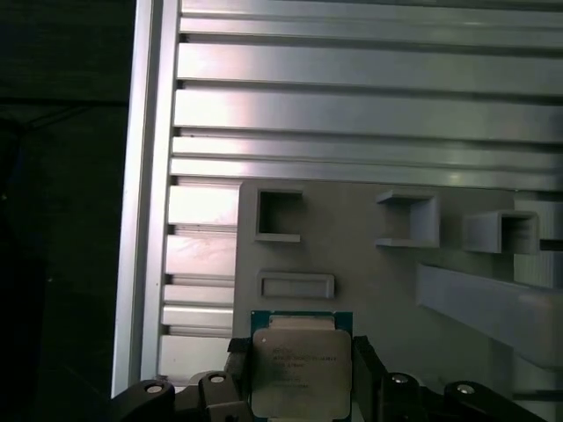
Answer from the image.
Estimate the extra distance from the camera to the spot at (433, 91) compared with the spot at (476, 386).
179 millimeters
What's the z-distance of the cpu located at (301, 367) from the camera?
148 millimeters
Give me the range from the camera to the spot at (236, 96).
287 millimeters
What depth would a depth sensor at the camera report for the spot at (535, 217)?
234 millimeters
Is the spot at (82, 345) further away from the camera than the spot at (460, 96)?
yes
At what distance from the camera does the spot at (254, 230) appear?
234 millimeters
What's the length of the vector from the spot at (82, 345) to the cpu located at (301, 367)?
1204 millimeters
